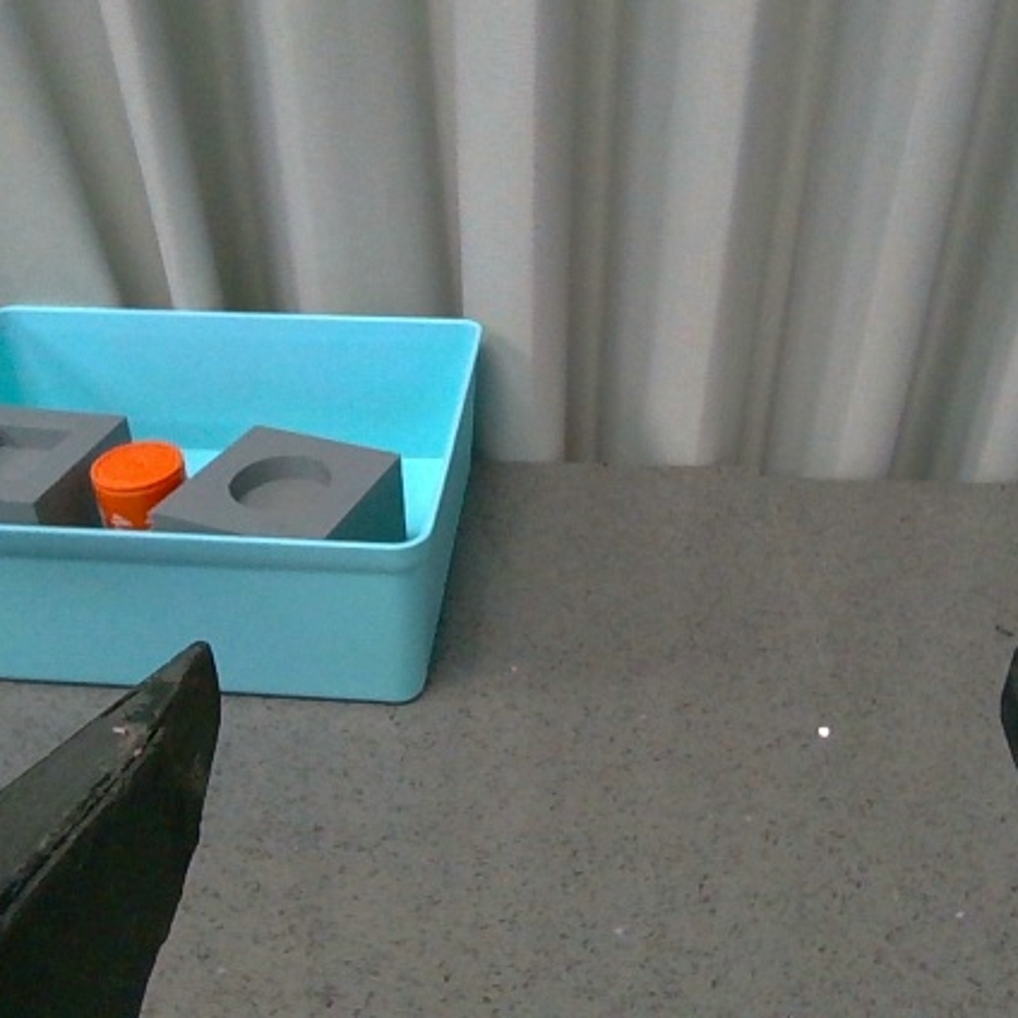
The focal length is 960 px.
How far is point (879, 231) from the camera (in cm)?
55.7
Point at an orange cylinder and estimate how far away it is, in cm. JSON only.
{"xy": [135, 476], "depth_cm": 47.5}
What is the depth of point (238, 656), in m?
0.438
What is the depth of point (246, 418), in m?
0.639
